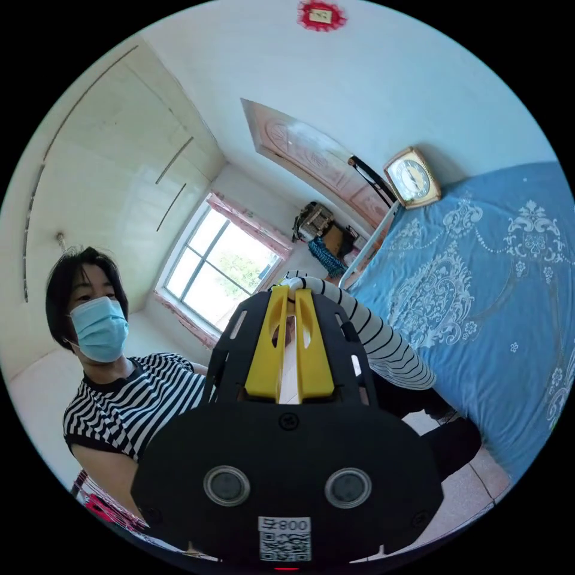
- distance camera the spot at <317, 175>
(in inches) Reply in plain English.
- Looking through the camera, the spot at <317, 175> is about 85.3 in away.
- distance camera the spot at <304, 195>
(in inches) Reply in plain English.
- Looking through the camera, the spot at <304, 195> is about 111.7 in away.
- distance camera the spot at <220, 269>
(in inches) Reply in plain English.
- Looking through the camera, the spot at <220, 269> is about 162.6 in away.
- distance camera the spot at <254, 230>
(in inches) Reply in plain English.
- Looking through the camera, the spot at <254, 230> is about 142.9 in away.
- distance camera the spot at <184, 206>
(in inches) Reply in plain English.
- Looking through the camera, the spot at <184, 206> is about 125.4 in away.
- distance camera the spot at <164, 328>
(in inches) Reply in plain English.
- Looking through the camera, the spot at <164, 328> is about 160.5 in away.
